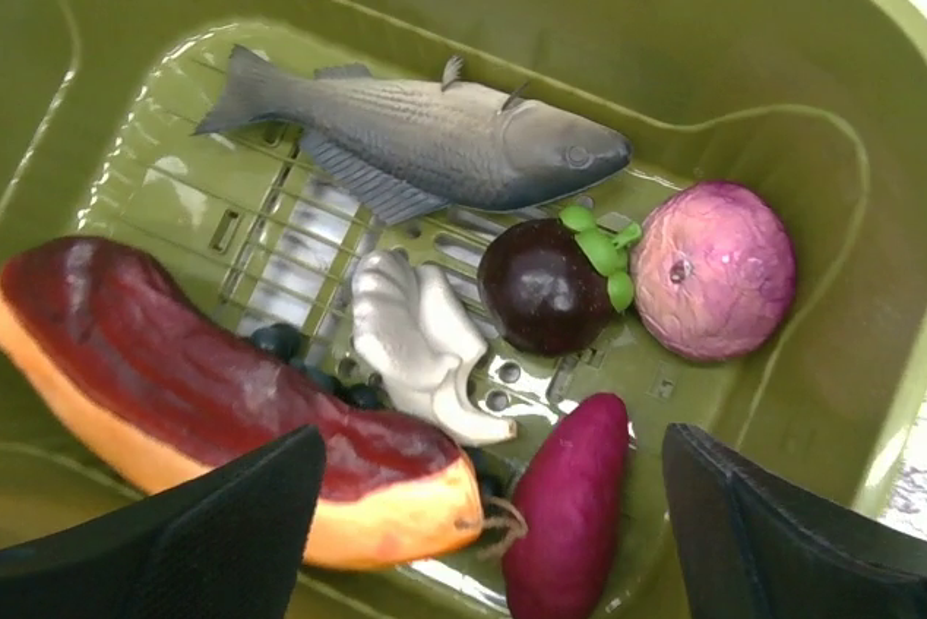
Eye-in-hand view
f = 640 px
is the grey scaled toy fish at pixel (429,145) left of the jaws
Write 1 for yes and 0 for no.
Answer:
1
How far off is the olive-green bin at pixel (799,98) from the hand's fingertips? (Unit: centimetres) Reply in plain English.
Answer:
From the end effector fingertips to the olive-green bin at pixel (799,98) it is 17.1 centimetres.
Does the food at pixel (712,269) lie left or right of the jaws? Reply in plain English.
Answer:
Horizontally, the food at pixel (712,269) is offset from the gripper to the right.
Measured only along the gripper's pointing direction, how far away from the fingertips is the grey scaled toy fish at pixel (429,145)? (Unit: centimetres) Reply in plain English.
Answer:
The axial distance from the jaws to the grey scaled toy fish at pixel (429,145) is 18.6 centimetres.
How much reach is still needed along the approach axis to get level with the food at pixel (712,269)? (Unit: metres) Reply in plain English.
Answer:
Along the gripper's pointing direction, the food at pixel (712,269) lies ahead of the fingertips by 0.110 metres.
